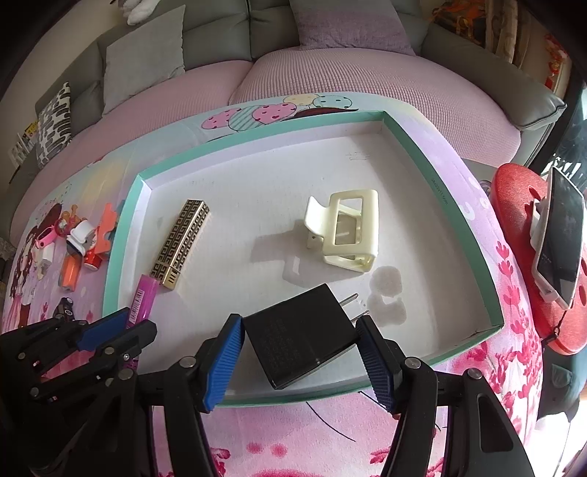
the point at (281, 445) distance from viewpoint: 11.0 cm
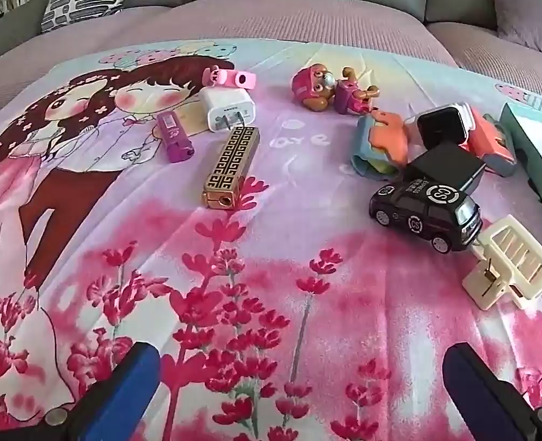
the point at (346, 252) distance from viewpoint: 18.2 cm
